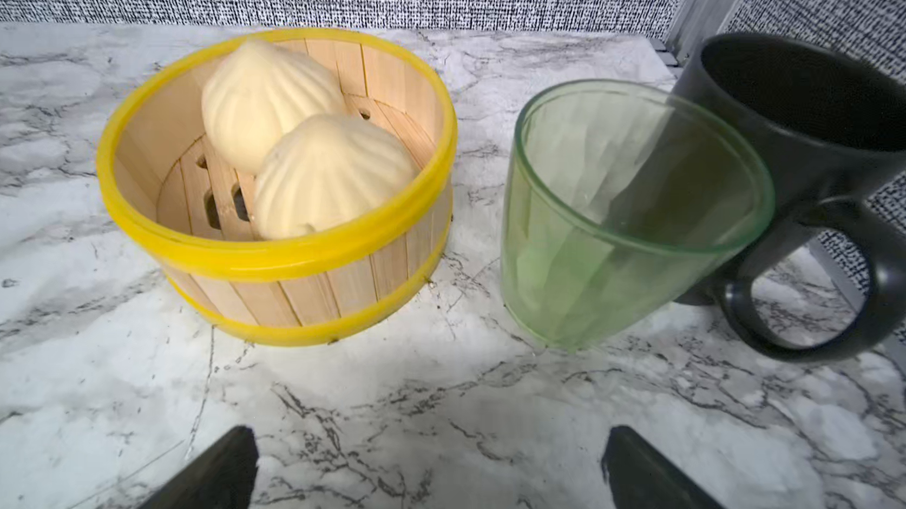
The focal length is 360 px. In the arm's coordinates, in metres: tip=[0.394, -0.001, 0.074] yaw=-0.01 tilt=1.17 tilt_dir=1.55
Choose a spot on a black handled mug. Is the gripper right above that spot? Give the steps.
Black handled mug: pixel (833, 125)
Going straight down, the gripper lands at: (430, 494)
Offset right in the image ≈ 0.180 m
Offset up in the image ≈ 0.123 m
Image right, in the arm's axes = (cos(yaw), sin(yaw)) = (cos(-0.01), sin(-0.01)) = (1.000, -0.010)
Image up, in the arm's axes = (-sin(yaw), cos(yaw)) = (0.010, 1.000)
Move = offset right · image right + offset up · image up = 0.180 · (1.000, -0.010) + 0.123 · (0.010, 1.000) = (0.181, 0.121) m
New position = tip + move = (0.394, -0.001) + (0.181, 0.121) = (0.575, 0.120) m
Length of the move = √(0.181² + 0.121²) = 0.218 m
Lined up (within 0.02 m)? 0.218 ≥ 0.02, so no
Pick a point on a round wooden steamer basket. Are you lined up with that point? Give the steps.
Round wooden steamer basket: pixel (307, 289)
Going straight down, the gripper lands at: (430, 494)
Offset right in the image ≈ -0.052 m
Offset up in the image ≈ 0.058 m
Image right, in the arm's axes = (cos(yaw), sin(yaw)) = (cos(-0.01), sin(-0.01)) = (1.000, -0.010)
Image up, in the arm's axes = (-sin(yaw), cos(yaw)) = (0.010, 1.000)
Move = offset right · image right + offset up · image up = -0.052 · (1.000, -0.010) + 0.058 · (0.010, 1.000) = (-0.051, 0.059) m
New position = tip + move = (0.394, -0.001) + (-0.051, 0.059) = (0.343, 0.058) m
Length of the move = √((-0.051)² + 0.059²) = 0.078 m
Lined up (within 0.02 m)? 0.078 ≥ 0.02, so no
